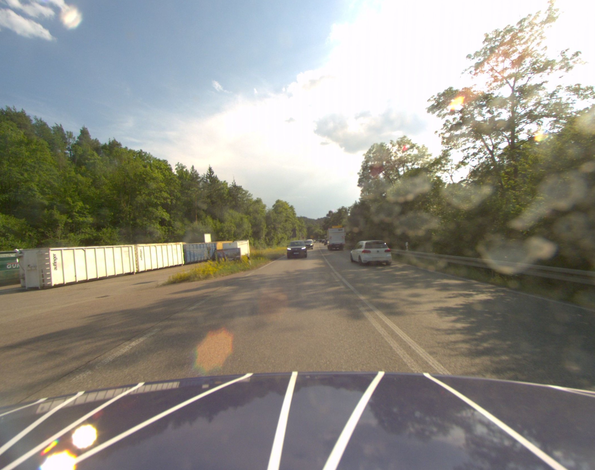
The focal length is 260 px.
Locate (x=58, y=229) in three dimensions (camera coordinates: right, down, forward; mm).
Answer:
(-36440, -862, 38650)

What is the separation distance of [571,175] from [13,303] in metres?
22.1

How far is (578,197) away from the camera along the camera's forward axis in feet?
22.9

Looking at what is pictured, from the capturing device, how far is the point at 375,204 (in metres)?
27.9

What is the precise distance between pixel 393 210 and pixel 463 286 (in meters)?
13.4

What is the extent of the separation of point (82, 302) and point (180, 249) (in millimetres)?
17425

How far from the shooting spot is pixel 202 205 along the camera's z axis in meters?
50.9

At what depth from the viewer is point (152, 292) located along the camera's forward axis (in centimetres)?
1146

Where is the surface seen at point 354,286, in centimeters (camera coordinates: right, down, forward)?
(198, 181, 898)

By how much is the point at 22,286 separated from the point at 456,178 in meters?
33.0

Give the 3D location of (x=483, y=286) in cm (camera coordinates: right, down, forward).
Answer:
(593, 165, 819)

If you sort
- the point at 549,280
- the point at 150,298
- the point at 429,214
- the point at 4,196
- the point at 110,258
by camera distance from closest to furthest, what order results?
the point at 549,280 < the point at 150,298 < the point at 429,214 < the point at 110,258 < the point at 4,196

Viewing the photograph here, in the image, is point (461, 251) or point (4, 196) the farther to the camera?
point (4, 196)

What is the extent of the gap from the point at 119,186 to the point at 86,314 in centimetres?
4452

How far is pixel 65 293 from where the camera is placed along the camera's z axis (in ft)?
46.9

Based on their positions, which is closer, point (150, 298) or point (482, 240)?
point (150, 298)

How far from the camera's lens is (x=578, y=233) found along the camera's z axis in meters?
7.09

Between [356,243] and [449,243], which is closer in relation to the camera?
[449,243]

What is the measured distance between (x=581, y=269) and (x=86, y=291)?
21243 mm

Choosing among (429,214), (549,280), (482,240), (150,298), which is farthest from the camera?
(429,214)

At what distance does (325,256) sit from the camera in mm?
25297

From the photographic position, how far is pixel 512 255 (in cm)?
1157

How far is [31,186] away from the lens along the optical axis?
31897mm
